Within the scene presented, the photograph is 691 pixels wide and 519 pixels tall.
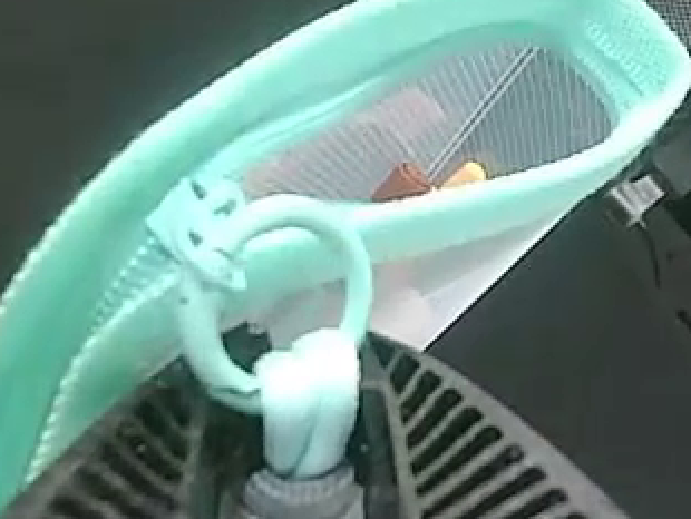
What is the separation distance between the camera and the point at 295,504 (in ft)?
0.381

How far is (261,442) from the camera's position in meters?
0.117

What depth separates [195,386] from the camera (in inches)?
4.54

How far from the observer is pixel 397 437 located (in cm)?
10.8

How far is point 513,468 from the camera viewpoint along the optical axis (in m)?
0.102

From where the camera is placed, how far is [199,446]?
0.107 meters

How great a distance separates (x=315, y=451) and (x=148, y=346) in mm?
28

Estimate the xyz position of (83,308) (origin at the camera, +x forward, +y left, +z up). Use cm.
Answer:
(13.1, 3.3, -0.6)

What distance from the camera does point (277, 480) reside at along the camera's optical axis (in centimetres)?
11.7

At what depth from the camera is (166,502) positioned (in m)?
0.099

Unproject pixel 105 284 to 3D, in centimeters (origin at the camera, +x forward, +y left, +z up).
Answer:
(13.1, 3.0, -0.3)

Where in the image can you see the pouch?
(348, 90)
